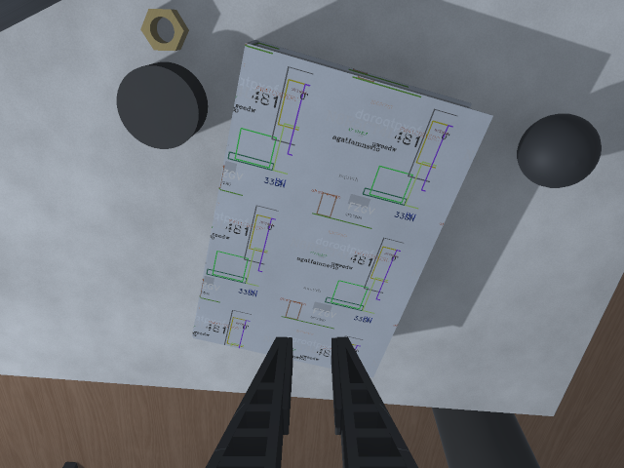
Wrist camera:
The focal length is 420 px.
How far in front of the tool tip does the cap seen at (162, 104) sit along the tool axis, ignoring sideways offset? Roughly 0.125 m ahead of the tips.
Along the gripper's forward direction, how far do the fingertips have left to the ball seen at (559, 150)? Around 0.106 m forward.
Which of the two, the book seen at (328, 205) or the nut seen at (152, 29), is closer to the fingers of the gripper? Closest is the book.
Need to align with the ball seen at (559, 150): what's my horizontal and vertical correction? Move the gripper 0.124 m right and 0.037 m up.
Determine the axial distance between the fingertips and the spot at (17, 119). The spot at (17, 119) is 0.149 m ahead.
